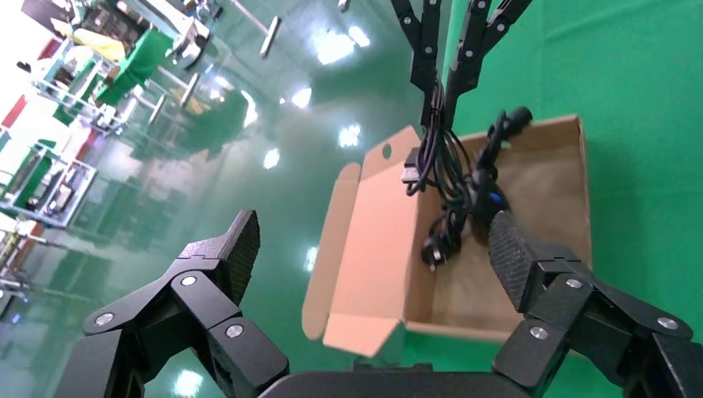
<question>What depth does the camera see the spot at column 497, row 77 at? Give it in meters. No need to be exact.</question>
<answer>It's roughly 0.50 m from the lens.</answer>
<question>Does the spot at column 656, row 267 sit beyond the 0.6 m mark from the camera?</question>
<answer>No</answer>
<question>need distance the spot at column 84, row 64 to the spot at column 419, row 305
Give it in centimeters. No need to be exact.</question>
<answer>522 cm</answer>
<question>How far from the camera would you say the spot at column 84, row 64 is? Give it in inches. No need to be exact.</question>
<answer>I'd estimate 164 in.</answer>
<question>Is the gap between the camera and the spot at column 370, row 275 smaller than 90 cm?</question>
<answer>Yes</answer>
